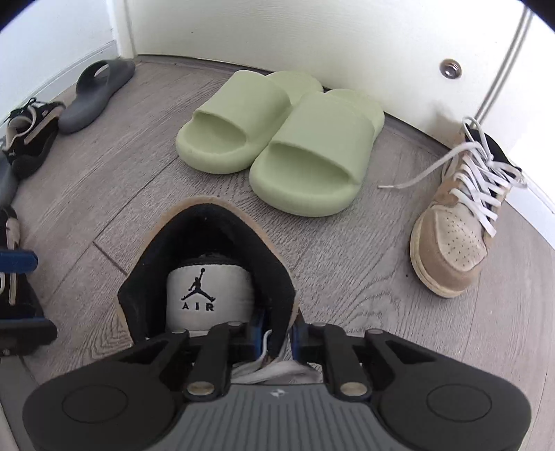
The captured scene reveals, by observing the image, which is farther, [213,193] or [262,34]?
[262,34]

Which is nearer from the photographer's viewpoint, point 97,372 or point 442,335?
point 97,372

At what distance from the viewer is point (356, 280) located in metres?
0.25

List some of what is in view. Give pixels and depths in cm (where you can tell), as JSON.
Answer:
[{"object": "grey slide", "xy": [99, 92], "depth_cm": 35.5}, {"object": "black sneaker", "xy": [29, 133]}]

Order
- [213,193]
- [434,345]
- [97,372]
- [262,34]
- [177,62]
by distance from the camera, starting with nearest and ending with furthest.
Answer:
[97,372]
[434,345]
[213,193]
[262,34]
[177,62]

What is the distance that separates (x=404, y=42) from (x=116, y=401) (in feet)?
1.43

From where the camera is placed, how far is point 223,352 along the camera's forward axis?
77 millimetres

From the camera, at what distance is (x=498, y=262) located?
0.27 m

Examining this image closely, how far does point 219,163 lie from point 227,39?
1.044 feet

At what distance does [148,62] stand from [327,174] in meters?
0.57

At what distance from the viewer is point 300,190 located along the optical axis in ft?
0.86

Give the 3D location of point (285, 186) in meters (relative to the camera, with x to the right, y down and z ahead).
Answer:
(0.004, -0.064, 0.264)

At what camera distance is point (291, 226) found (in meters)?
0.27

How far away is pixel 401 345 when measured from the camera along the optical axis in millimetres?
79

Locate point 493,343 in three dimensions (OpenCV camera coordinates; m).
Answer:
(0.259, 0.116, 0.221)

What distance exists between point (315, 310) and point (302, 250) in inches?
2.44

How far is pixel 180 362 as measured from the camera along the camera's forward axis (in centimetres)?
7.6

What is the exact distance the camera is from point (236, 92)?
0.894 ft
